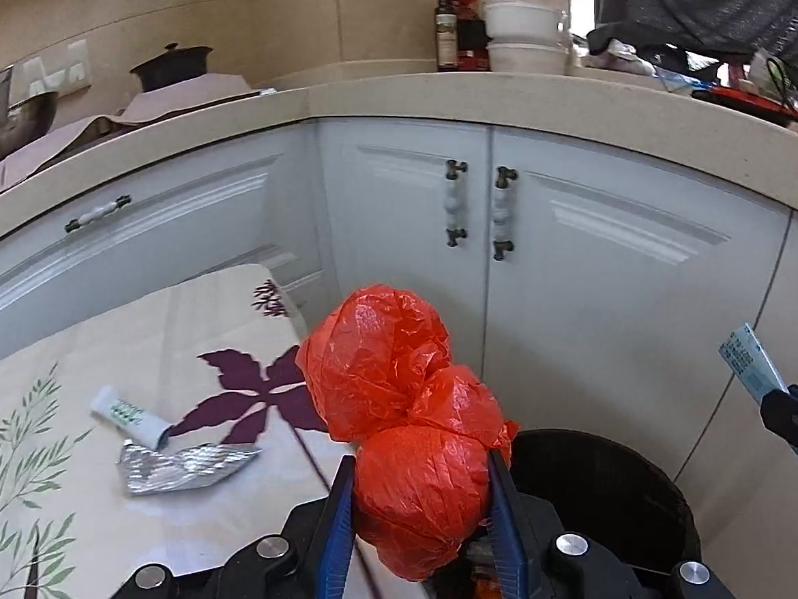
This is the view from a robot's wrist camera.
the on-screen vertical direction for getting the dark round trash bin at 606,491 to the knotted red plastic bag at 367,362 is up
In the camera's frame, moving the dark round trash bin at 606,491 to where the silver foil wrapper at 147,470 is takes 357 millimetres left, 90 millimetres up and 247 millimetres back.
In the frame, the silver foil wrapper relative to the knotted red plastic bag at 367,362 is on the left.
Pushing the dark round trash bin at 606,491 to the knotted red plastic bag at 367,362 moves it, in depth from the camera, closer
